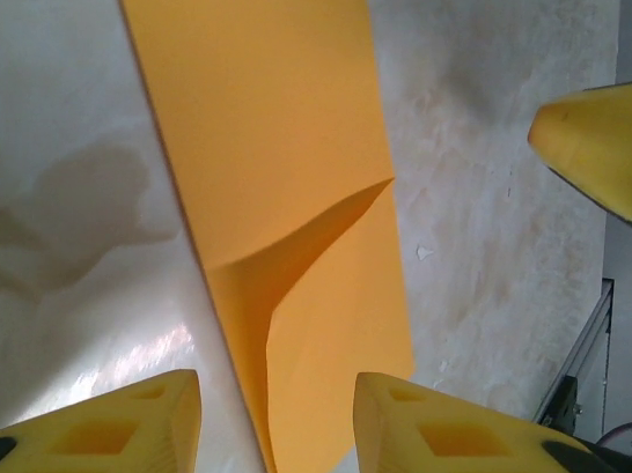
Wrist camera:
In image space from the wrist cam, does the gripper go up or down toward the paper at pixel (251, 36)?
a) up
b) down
a
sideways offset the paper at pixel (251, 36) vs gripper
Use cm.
0.7cm left.
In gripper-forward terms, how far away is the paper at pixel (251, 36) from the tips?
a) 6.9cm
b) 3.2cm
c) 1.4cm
a
